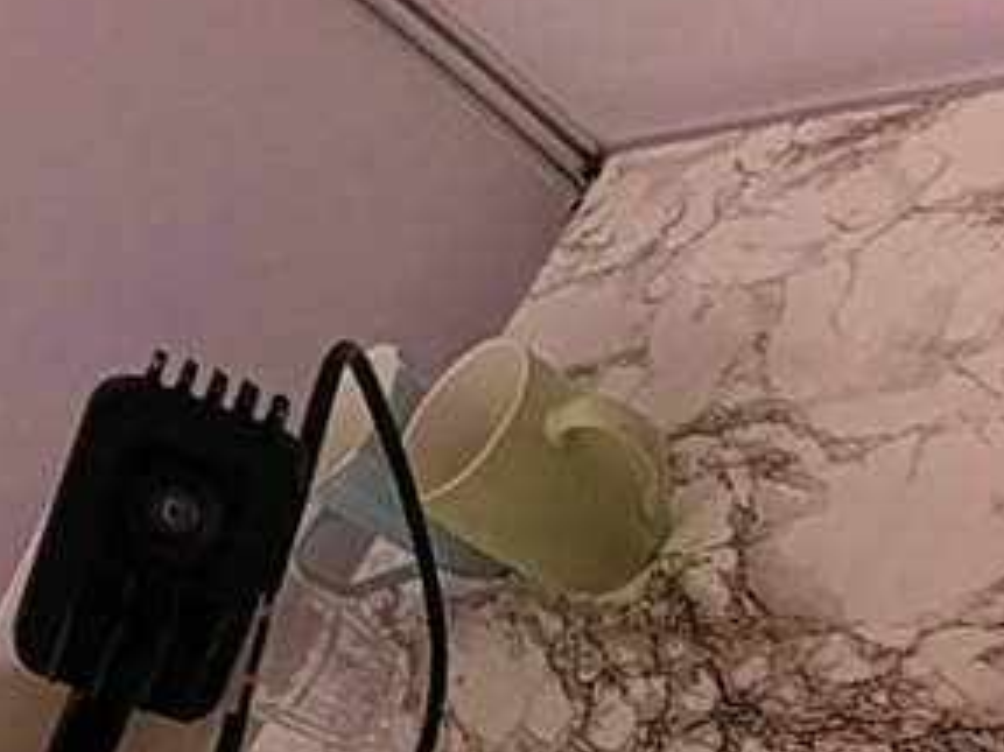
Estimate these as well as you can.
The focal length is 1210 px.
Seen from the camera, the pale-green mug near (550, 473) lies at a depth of 47.6 cm.
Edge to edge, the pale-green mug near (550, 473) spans 7.6 cm.
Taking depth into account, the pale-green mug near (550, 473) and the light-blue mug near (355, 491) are 11.3 cm apart.
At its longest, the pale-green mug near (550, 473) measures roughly 12.0 cm.
